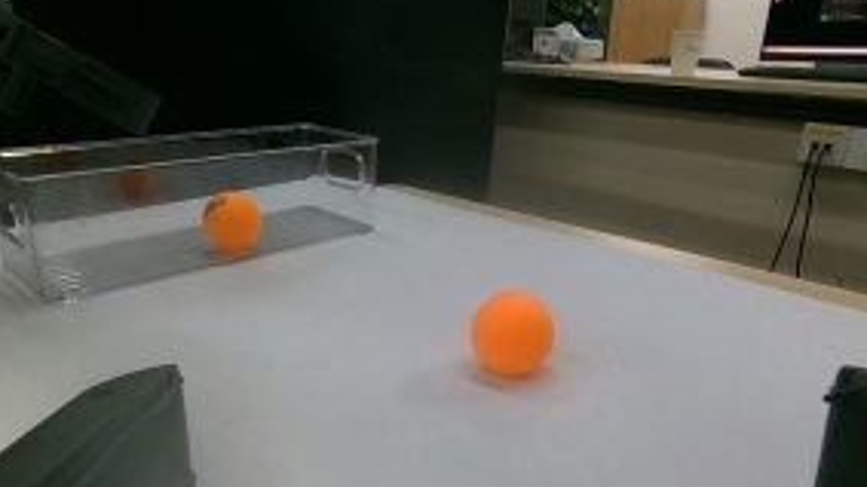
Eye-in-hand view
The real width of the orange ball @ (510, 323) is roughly 3.7 centimetres.
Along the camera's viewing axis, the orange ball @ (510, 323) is 30.4 centimetres out.
